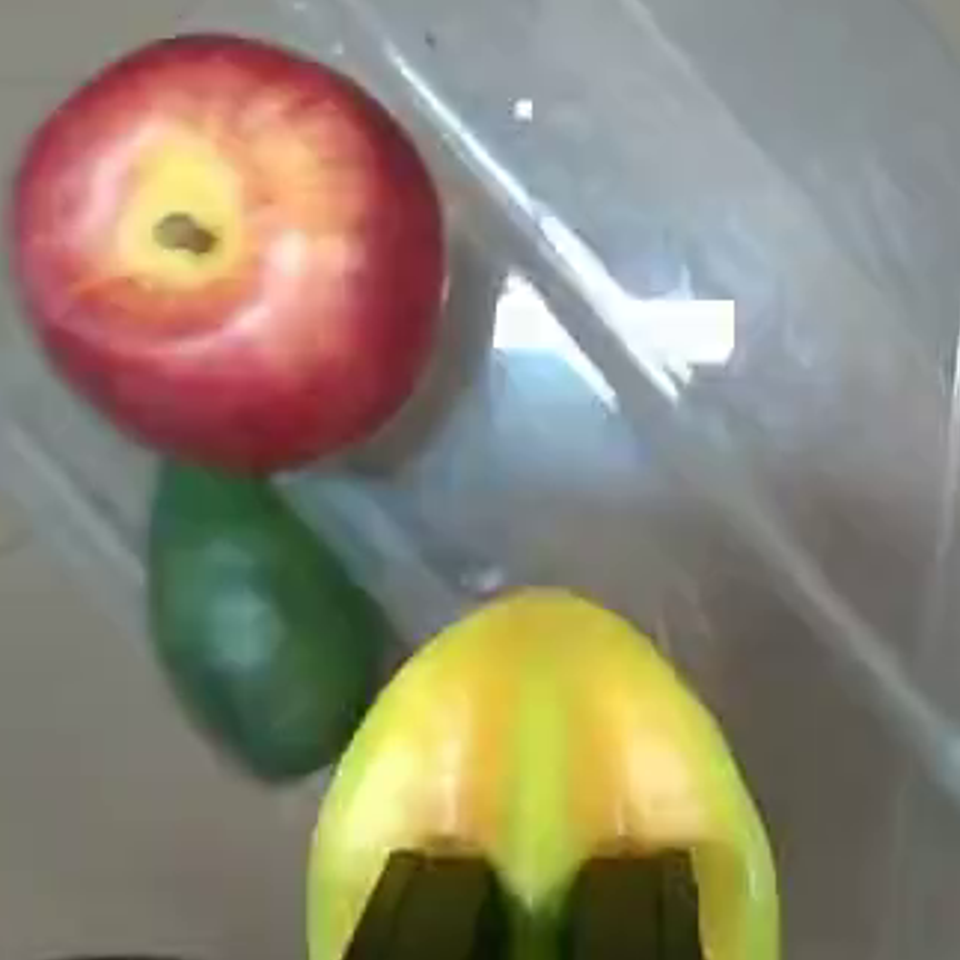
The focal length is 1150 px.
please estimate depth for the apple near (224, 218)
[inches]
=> Around 7.6 in
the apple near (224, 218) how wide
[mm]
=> Around 75 mm
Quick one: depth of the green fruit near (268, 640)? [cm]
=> Around 28.0 cm
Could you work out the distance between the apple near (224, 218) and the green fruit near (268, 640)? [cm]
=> Around 11.8 cm
